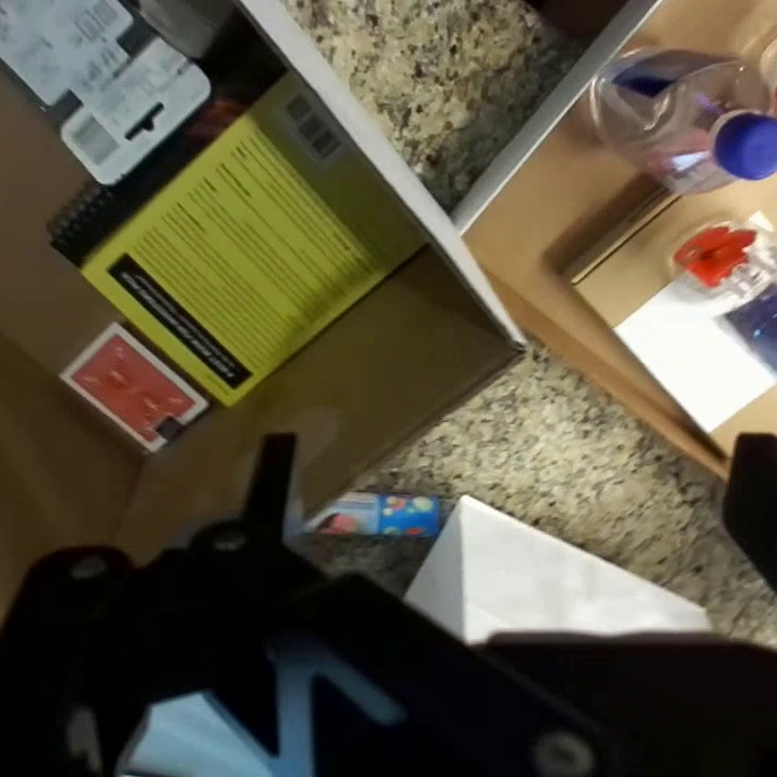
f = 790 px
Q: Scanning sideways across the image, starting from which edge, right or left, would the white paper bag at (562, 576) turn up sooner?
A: right
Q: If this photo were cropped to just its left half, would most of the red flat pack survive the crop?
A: yes
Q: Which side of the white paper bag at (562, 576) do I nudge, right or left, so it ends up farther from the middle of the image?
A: left
